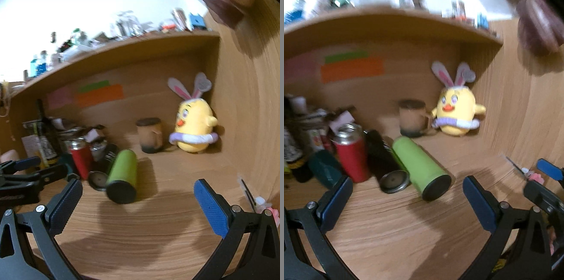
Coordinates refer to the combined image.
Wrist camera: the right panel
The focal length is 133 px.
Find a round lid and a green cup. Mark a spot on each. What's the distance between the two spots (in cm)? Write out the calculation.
Round lid: pixel (394, 181), depth ≈ 25.9 cm
Green cup: pixel (421, 167), depth ≈ 24.7 cm
Gap across the image ≈ 6.2 cm
Depth gap = 25.9 - 24.7 = 1.2 cm
Distance = √(gap across the image² + depth gap²) = √(6.2² + 1.2²) = 6.3 cm
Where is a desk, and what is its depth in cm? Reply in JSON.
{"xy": [397, 226], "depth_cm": 19.5}
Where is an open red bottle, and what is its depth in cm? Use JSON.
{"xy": [352, 155], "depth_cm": 24.2}
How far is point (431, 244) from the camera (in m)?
0.162
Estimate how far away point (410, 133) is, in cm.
45.1
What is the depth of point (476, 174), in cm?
30.0
